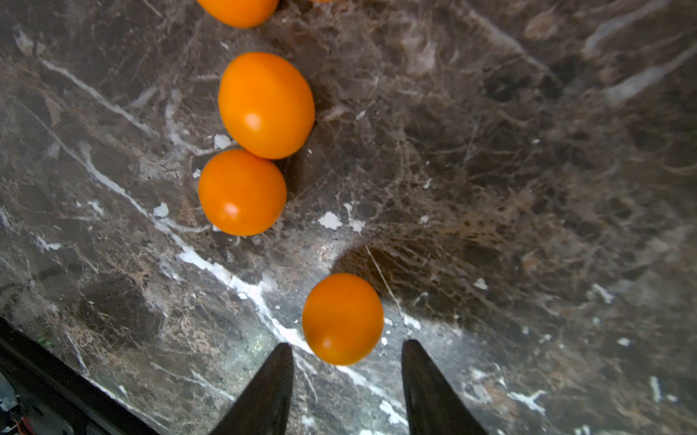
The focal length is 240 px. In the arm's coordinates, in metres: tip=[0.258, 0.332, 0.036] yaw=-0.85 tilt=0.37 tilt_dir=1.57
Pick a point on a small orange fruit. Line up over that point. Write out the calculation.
Small orange fruit: pixel (342, 311)
Going straight down, the gripper lands at: (348, 355)
Gap right in the image: about -0.002 m
Gap up in the image: about 0.019 m
Image right, in the arm's axes = (cos(yaw), sin(yaw)) = (cos(-0.85), sin(-0.85)) = (0.660, -0.751)
Image up, in the arm's axes = (-sin(yaw), cos(yaw)) = (0.751, 0.660)
Move = gap right * image right + gap up * image up = -0.002 * (0.660, -0.751) + 0.019 * (0.751, 0.660) = (0.013, 0.014) m
New position = tip + move = (0.258, 0.332) + (0.013, 0.014) = (0.271, 0.346) m
Length of the move = sqrt(0.013^2 + 0.014^2) = 0.019 m
Lined up before moving (within 0.02 m)? 0.019 < 0.02, so yes
